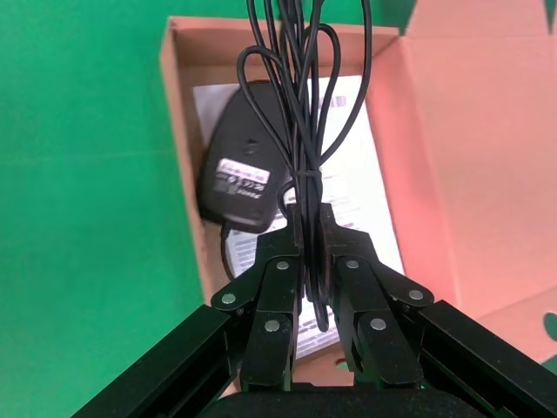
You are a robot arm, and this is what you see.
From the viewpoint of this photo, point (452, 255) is 28 centimetres away.
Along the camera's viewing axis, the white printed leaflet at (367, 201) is 32 centimetres out.
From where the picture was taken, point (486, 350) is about 8 centimetres away.
